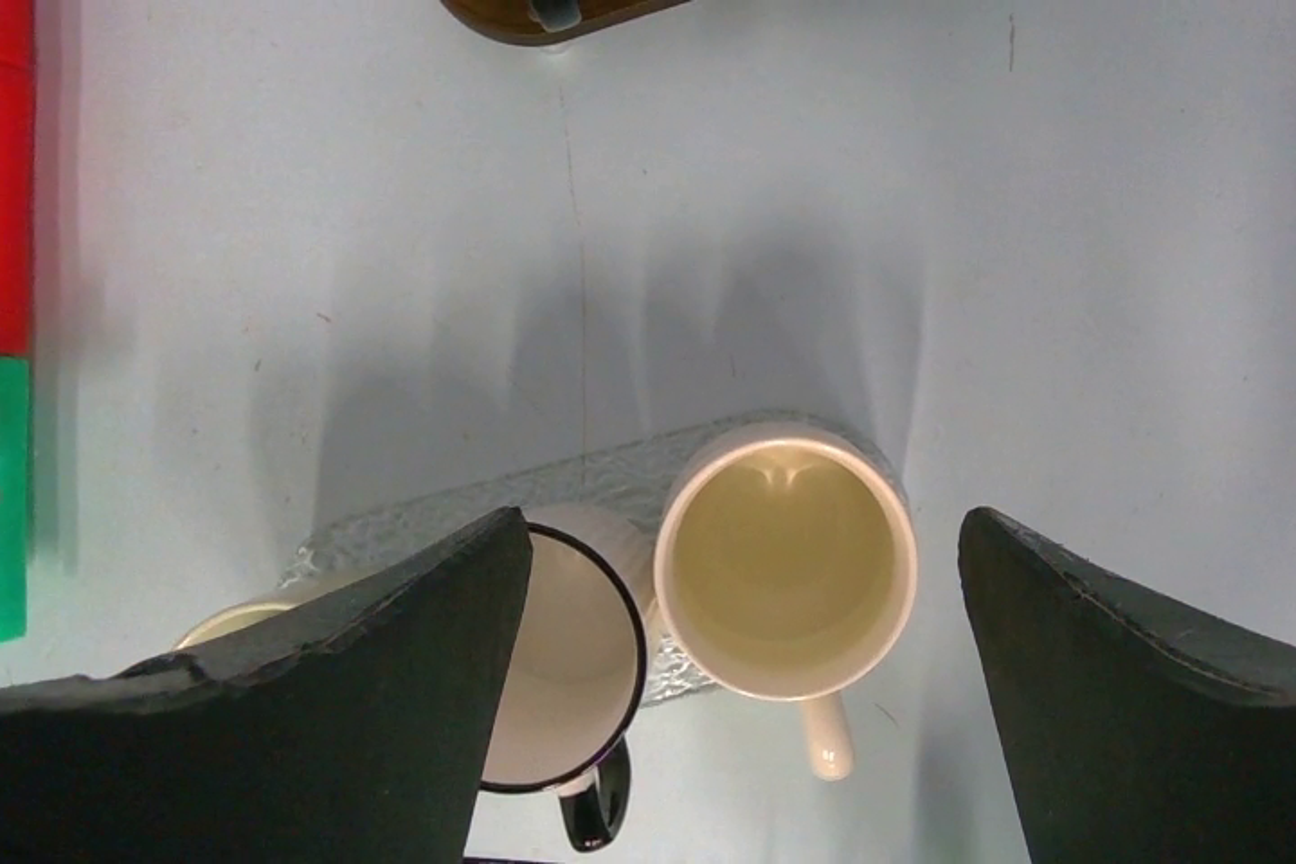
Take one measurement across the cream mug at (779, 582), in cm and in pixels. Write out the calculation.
Actual size: about 9.1 cm
Endpoints: (739, 691), (833, 436)
Size in pixels = sqrt((833 - 739)^2 + (691 - 436)^2) = 272 px
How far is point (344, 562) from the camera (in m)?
0.35
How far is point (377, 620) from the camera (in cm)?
9.1
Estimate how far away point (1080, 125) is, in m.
0.34
